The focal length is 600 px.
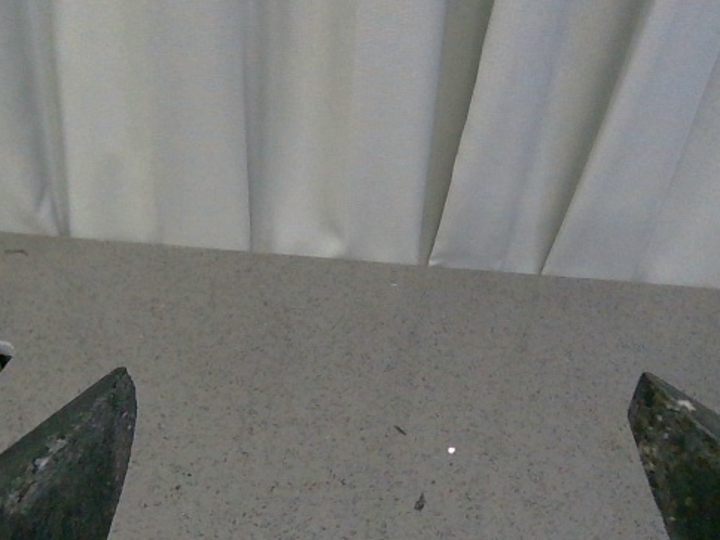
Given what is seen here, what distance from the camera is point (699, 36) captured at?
533 mm

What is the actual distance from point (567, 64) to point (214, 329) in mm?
409

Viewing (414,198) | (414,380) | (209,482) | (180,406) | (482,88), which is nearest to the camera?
(209,482)

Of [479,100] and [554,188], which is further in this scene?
[554,188]

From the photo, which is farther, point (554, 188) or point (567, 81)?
point (554, 188)

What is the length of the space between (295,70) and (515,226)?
28.6 centimetres

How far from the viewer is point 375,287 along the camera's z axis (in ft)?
2.050

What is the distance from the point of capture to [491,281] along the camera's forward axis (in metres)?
0.654

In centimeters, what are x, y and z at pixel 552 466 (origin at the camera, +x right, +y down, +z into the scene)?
(14.2, 14.5, 44.4)

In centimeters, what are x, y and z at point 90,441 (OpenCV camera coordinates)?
(-3.7, 2.4, 7.9)

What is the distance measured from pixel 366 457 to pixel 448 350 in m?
0.151

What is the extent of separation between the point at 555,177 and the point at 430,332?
8.46 inches

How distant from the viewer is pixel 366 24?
533mm

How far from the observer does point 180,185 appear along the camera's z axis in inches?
24.26

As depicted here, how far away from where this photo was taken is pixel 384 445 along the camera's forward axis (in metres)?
0.444

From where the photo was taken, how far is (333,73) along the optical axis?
562 mm

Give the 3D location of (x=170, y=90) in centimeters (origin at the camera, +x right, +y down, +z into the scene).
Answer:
(-18.2, -17.3, 56.1)

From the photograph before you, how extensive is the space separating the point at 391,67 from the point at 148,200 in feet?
0.950

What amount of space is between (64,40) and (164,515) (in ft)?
1.421

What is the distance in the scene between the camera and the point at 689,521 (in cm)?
8.8

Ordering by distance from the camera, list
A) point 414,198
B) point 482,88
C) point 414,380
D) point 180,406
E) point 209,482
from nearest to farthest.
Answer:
point 209,482, point 180,406, point 414,380, point 482,88, point 414,198

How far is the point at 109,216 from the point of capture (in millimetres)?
639
